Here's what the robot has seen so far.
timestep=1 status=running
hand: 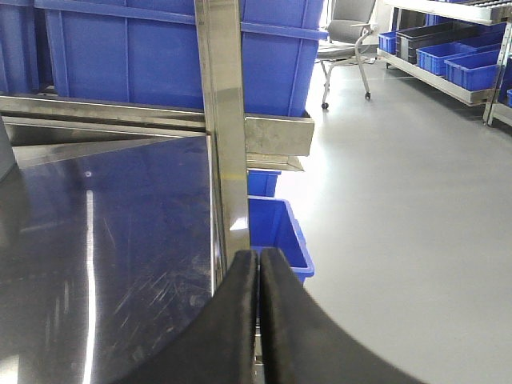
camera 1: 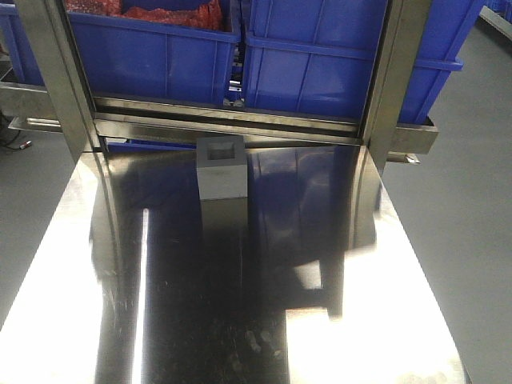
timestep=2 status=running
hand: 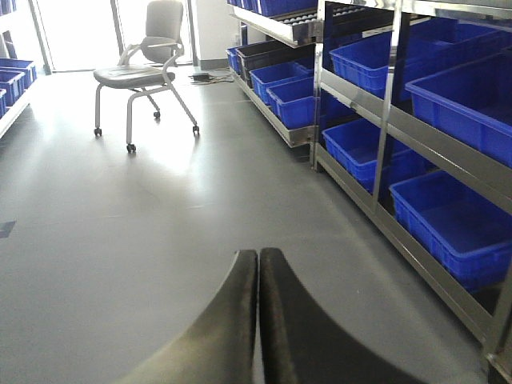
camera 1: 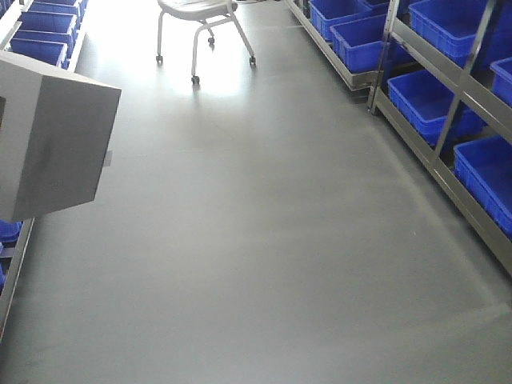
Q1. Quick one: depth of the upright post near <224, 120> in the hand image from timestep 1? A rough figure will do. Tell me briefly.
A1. Depth: 0.6 m.

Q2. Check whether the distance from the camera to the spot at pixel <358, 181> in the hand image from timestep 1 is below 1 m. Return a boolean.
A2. false

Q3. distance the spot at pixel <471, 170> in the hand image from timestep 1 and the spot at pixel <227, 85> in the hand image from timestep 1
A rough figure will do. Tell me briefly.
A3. They're about 2.0 m apart.

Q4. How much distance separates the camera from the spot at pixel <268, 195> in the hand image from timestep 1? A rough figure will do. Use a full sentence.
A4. The camera is 1.4 m from the spot at pixel <268, 195> in the hand image from timestep 1.

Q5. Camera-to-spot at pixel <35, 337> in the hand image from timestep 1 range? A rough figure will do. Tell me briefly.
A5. It's about 0.3 m away.

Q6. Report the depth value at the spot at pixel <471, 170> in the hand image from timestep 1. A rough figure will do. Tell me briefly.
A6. Its depth is about 2.2 m.

